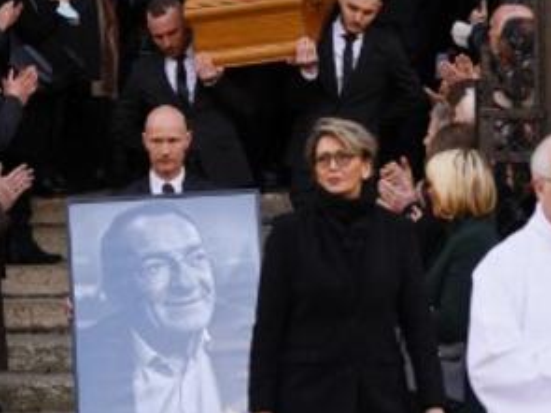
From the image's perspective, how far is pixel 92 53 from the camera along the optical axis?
17.6 m

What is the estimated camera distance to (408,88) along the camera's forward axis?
16.8 meters

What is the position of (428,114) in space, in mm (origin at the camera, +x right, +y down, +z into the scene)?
(722, -431, 16919)

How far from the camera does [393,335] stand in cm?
1292

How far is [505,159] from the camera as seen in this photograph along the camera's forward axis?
13250 millimetres

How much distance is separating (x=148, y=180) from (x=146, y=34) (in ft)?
13.5

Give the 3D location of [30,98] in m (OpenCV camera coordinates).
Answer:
(-1.17, -0.52, 17.25)

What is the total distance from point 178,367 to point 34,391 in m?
1.94

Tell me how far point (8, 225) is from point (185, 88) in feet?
6.17

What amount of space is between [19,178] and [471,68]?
93.0 inches

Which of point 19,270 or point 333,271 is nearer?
point 333,271

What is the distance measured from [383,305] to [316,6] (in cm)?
427

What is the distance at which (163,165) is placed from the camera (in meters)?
14.2

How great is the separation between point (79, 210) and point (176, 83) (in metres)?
3.03

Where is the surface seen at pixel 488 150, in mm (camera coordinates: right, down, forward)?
(783, -206, 13197)

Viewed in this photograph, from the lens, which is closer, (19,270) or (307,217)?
(307,217)

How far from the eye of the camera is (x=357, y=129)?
12.8m

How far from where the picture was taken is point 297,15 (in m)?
16.7

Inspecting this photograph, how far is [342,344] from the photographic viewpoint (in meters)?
12.8

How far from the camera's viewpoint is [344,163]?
12.8 m

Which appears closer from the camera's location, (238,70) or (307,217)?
(307,217)
